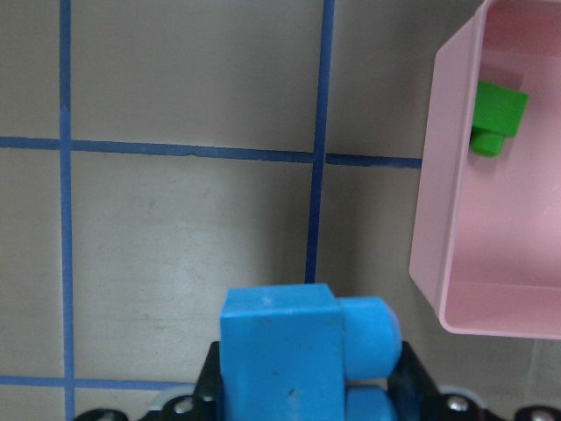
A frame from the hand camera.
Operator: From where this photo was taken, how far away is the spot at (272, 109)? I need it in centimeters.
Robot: 38.2 centimeters
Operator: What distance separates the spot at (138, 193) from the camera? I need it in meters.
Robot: 0.391 meters
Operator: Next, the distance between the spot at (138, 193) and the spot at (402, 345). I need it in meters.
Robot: 0.312 meters
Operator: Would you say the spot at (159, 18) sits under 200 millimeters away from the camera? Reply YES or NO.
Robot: NO
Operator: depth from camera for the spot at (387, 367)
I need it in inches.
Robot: 5.1 inches
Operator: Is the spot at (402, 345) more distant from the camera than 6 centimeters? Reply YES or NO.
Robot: YES
